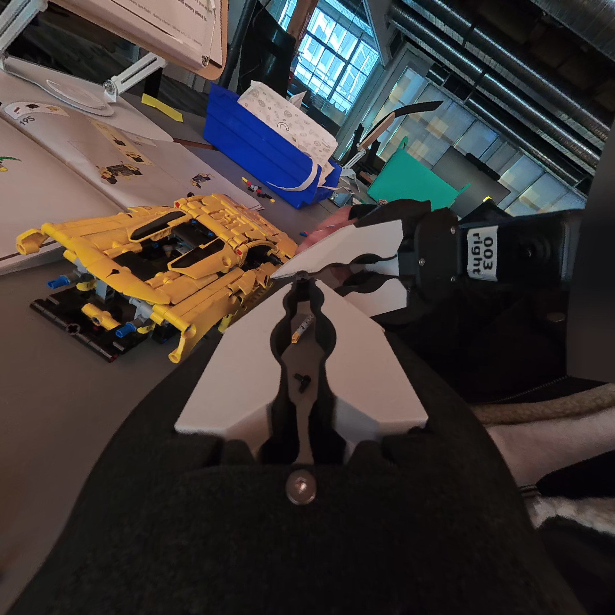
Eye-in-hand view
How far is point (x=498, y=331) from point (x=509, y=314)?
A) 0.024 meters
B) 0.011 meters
A
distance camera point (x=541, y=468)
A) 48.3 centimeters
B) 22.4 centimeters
B
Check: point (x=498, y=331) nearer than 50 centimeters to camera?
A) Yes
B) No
A
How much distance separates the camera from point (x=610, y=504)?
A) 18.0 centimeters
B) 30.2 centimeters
A
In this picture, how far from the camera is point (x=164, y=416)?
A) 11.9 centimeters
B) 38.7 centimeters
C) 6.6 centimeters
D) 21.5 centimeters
C
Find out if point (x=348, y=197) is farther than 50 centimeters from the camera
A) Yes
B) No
A
